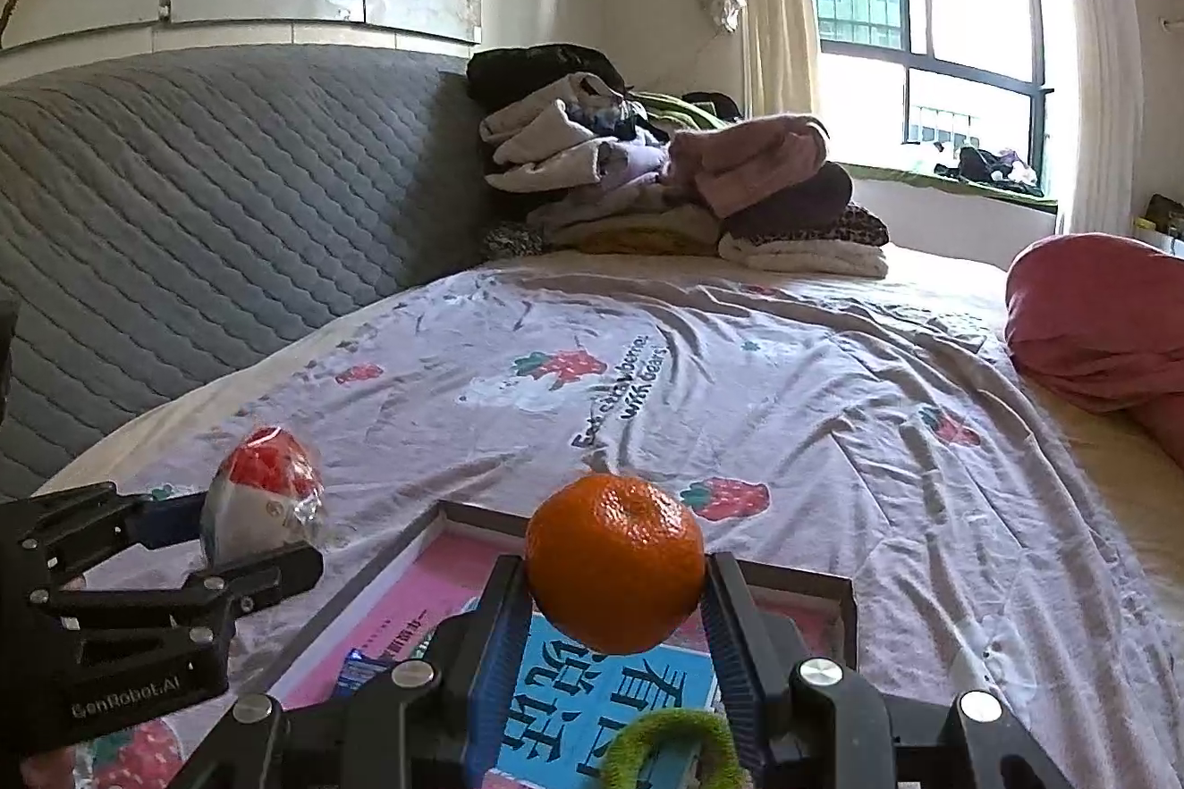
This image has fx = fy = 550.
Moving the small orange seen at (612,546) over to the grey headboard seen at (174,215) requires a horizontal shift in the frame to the left.
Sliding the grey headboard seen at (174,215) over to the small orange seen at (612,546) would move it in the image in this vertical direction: down.
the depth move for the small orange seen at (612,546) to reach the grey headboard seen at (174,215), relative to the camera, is farther
